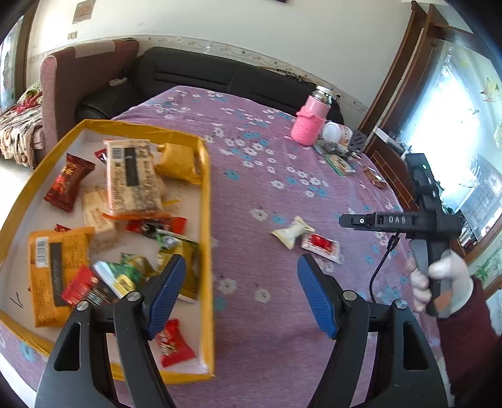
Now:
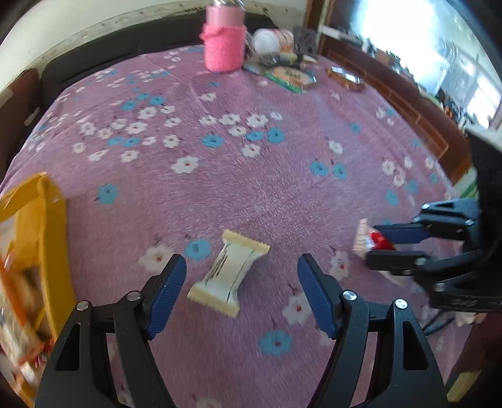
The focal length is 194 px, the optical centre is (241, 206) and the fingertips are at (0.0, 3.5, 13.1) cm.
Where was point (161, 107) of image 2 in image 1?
[266, 148]
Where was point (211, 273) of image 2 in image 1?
[286, 229]
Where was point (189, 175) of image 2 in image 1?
[279, 190]
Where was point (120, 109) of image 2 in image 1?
[242, 134]
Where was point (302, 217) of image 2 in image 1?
[326, 231]
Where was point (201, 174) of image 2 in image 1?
[285, 192]
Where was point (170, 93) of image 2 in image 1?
[271, 142]
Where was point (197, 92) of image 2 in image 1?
[286, 150]
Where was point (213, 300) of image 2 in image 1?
[286, 238]
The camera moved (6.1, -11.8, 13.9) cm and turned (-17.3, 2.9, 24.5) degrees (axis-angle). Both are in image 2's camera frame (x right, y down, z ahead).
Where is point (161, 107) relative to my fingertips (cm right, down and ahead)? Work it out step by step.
In image 1: (266, 148)
Lens distortion: too large to triangulate
Estimated depth ≈ 22.4 cm
Right of the camera ≈ -11.0 cm
Down from the camera ≈ -13.5 cm
From the fingertips = (right, down, depth) - fingertips = (-11.0, -13.5, 22.4) - (0.0, 3.5, 13.1) = (-11.0, -17.0, 9.3) cm
Between the fingers? no
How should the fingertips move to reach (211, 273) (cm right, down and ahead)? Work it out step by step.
In image 1: (286, 229)
Lens distortion: small
With the camera's turn undone = (286, 229) rotated by (17.3, -2.9, -24.5) degrees = (270, 153)
Disparity in y = 153 - 273 = -120 px
Pixels from centre = 153 - 206 = -53 px
Depth = (focal length * move down - pixels from centre * move ahead) / disparity = (194 * (-11.8) - (-53) * 13.9) / (-120) = (-2289.2 - (-736.7)) / (-120) = -1552.5 / (-120) = 12.9 cm
Right of the camera ≈ -2.1 cm
Down from the camera ≈ 4.7 cm
From the fingertips = (right, down, depth) - fingertips = (-2.1, 4.7, 12.9) - (0.0, 3.5, 13.1) = (-2.1, 1.2, -0.2) cm
Between the fingers? maybe
